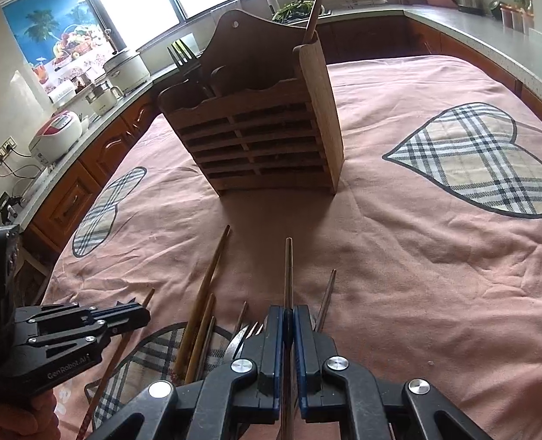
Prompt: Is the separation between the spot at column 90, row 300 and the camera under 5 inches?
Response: No.

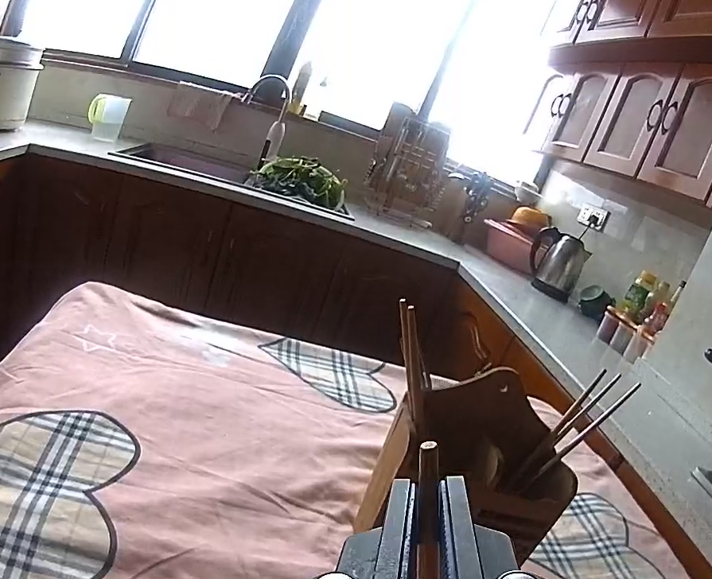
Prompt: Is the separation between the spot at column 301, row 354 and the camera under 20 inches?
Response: No.

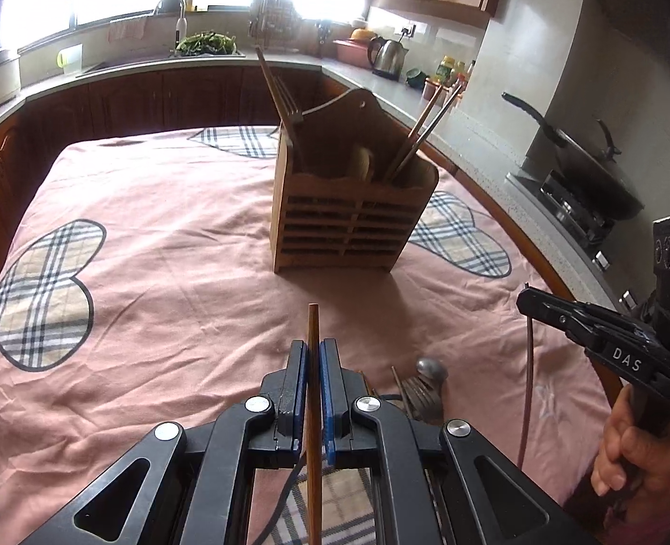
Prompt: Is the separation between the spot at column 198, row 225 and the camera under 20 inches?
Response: Yes.

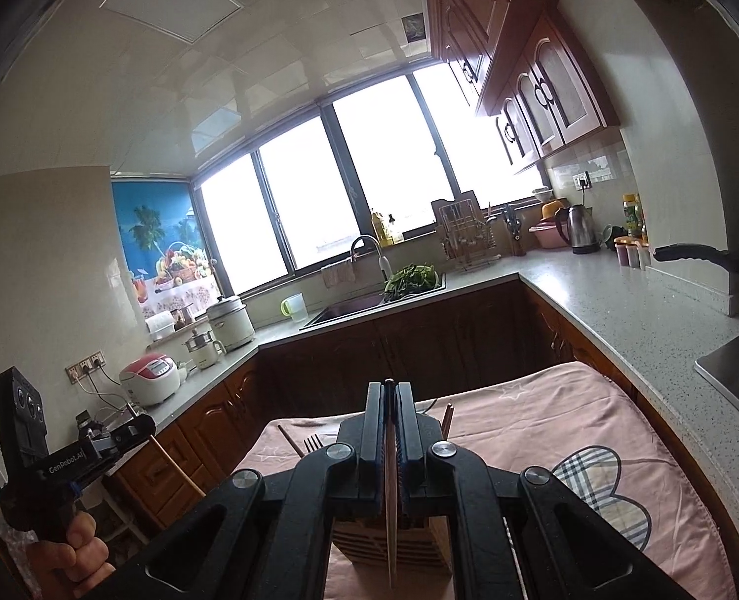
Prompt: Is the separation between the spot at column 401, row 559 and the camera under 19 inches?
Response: Yes.

